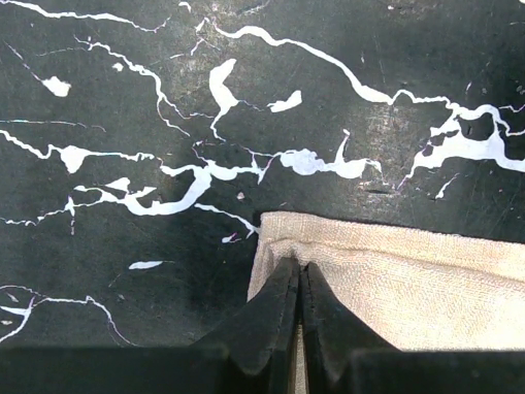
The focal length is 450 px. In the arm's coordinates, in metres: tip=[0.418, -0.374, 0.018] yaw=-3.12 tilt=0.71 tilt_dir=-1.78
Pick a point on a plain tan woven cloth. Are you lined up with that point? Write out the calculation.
Plain tan woven cloth: at (449, 292)
Spot straight below the gripper: (296, 264)
Offset right in the picture ≈ 0.056 m
Offset up in the picture ≈ -0.012 m
Picture right, in the arm's axes = (cos(yaw), sin(yaw)) = (cos(-3.12), sin(-3.12)) = (-1.000, -0.022)
Picture up, in the arm's axes = (-sin(yaw), cos(yaw)) = (0.022, -1.000)
Move = offset right × picture right + offset up × picture up = 0.056 × (-1.000, -0.022) + (-0.012) × (0.022, -1.000) = (-0.056, 0.011) m
Target = tip + move = (0.418, -0.374) + (-0.056, 0.011) = (0.362, -0.363) m
Distance to move = √((-0.056)² + 0.011²) = 0.057 m
Lined up (within 0.02 m)? 0.057 ≥ 0.02, so no
